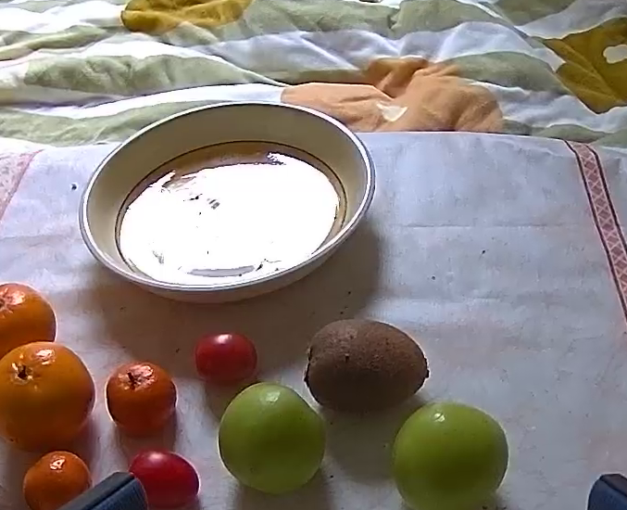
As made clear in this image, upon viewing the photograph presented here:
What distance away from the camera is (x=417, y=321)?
408 mm

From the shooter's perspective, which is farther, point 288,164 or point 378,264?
point 288,164

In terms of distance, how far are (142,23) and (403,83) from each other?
465 mm

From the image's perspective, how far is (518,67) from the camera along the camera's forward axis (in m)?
0.897

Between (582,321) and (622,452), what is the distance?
0.093 metres

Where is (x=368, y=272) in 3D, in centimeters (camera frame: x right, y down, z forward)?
(3.5, 1.1, 44.0)

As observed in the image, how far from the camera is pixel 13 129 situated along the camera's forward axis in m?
0.946

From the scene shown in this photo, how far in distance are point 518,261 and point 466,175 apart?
0.299 ft

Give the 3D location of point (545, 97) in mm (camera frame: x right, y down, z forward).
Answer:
(306, -214, 872)

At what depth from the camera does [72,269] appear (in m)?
0.460

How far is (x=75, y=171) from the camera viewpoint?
541mm

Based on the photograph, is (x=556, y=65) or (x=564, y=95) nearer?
(x=564, y=95)

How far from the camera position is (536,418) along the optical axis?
13.92 inches

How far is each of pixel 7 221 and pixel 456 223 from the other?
1.112 feet

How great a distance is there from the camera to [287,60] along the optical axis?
967 millimetres

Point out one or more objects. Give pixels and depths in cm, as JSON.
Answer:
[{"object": "yellow duck-print bowl", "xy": [352, 155], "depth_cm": 48.3}]

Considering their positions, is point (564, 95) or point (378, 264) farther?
point (564, 95)

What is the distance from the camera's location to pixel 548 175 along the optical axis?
496mm
